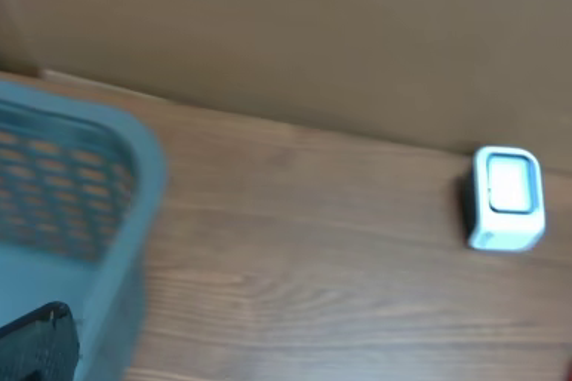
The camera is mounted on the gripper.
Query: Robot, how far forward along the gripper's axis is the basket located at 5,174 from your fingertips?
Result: 0.304m
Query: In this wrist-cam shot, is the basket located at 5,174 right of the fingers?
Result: Nope
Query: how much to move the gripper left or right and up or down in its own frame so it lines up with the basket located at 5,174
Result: Left 0.281m and down 0.126m
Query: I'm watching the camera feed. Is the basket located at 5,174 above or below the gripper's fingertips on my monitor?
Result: Above
